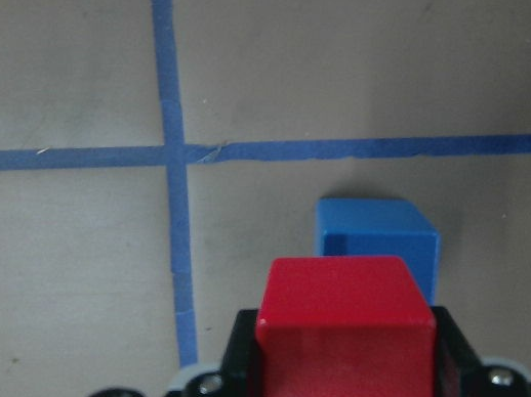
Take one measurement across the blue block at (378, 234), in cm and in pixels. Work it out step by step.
Real size ~ 6.1 cm
Opposite edges: (316, 208), (438, 261)
Apparent size = sqrt((438 - 316)**2 + (261 - 208)**2) = 133 px
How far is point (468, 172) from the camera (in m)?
0.239
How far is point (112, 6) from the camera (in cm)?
22.1
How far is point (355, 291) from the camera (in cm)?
15.7
